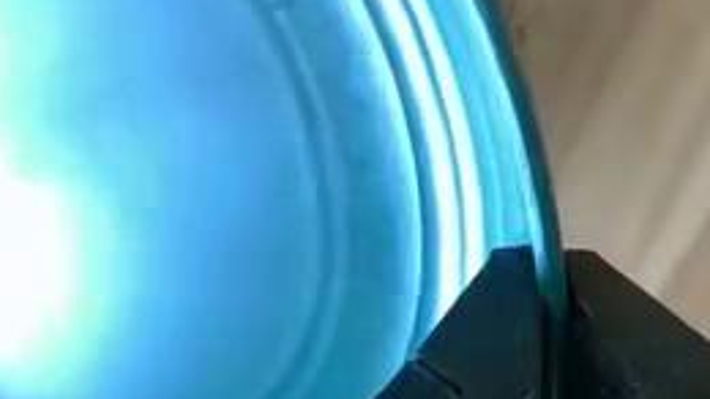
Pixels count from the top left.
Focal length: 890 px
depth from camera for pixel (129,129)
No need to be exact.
The depth is 6 in.
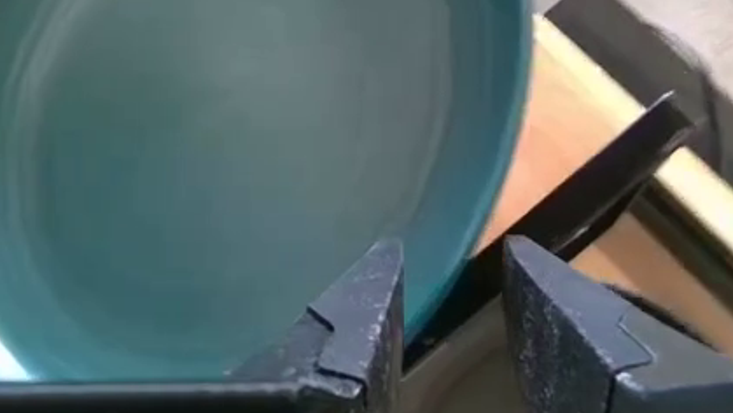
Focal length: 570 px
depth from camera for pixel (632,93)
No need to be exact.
The depth is 25 in.
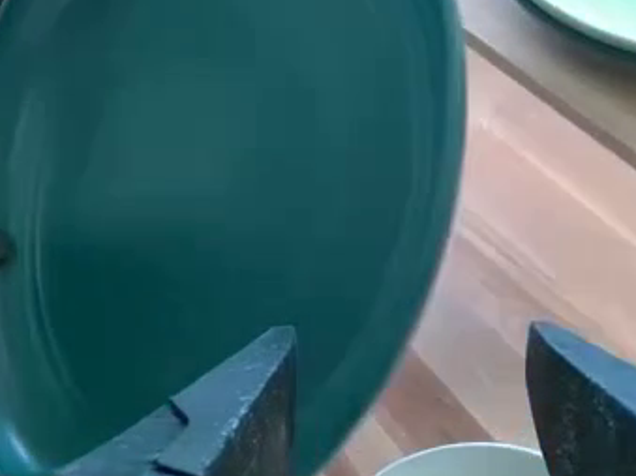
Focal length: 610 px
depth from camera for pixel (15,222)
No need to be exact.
The depth is 9 in.
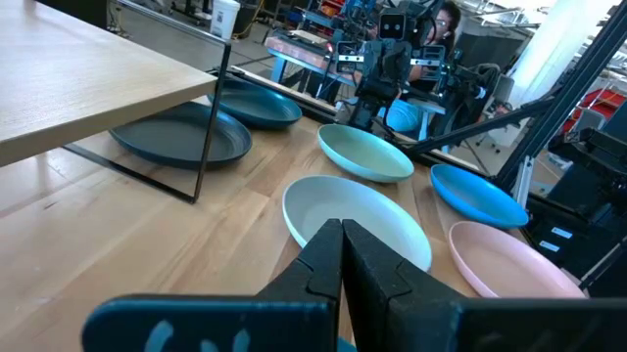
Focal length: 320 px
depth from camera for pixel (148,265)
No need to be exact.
The depth is 11 in.
